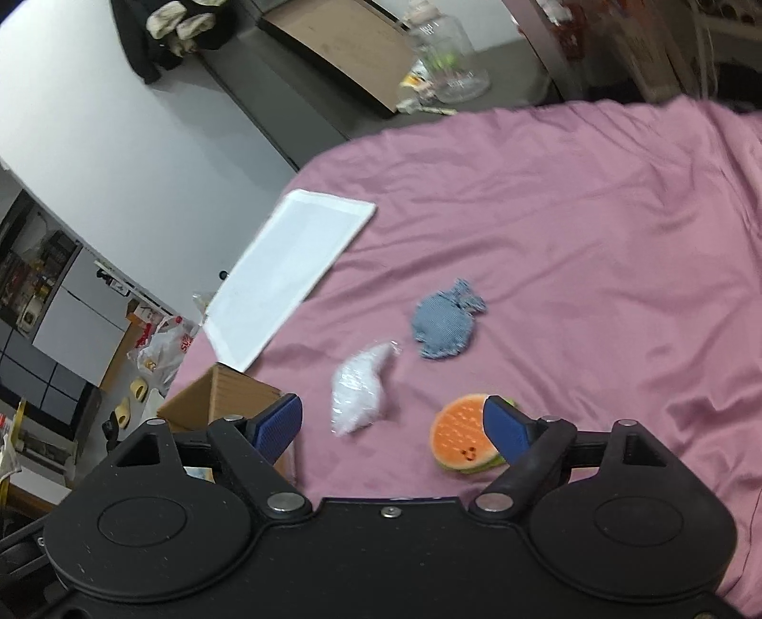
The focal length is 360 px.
The camera depth at the white bag is 28.1 cm.
A ruler laid along the white bag would read about 7.6 cm.
Between the orange plush and the pink bed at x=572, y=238, the one more in the foreground is the orange plush.
